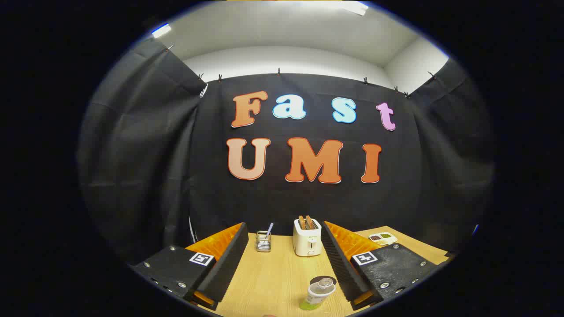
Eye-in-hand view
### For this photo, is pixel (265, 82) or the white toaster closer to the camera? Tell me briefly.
The closer one is the white toaster.

